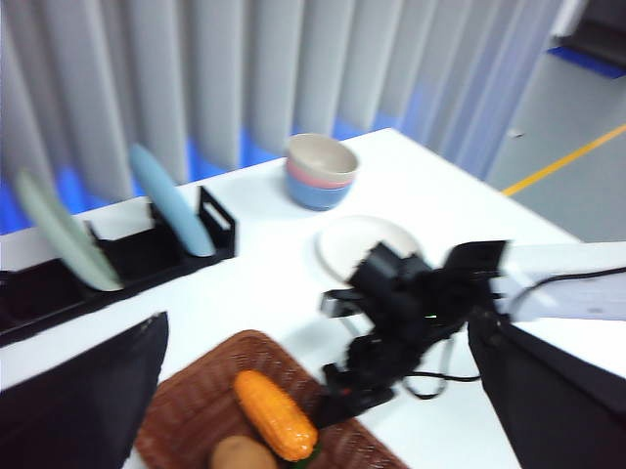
Question: What's the planar correction from the current tool axis to the potato at (238,451)? Use centimeters.
Answer: Approximately 8.5 cm to the left and 29.9 cm down.

Question: how far forward along the approach axis is the potato at (238,451) relative to the finger tips
Use centimeters.
Answer: 23.8 cm more.

